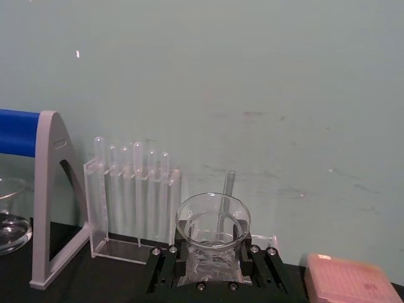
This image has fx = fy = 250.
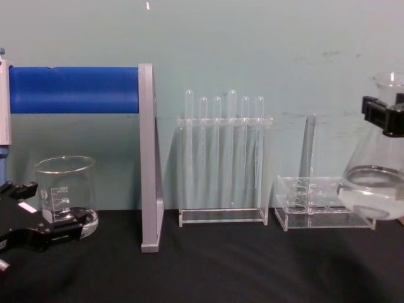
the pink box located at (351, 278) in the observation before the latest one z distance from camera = 15 inches
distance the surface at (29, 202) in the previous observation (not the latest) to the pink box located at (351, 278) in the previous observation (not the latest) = 25 inches
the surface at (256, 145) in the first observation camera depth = 16 inches
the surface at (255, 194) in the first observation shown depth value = 18 inches
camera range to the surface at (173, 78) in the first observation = 16 inches
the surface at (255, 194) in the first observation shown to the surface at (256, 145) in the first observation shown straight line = 4 inches
